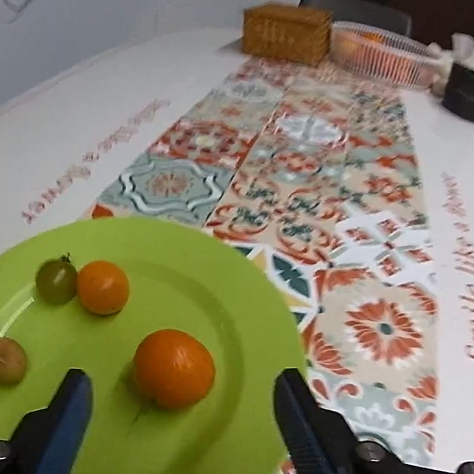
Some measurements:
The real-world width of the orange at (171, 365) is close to 1.6 in.
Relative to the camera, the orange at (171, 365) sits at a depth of 6.9 in.
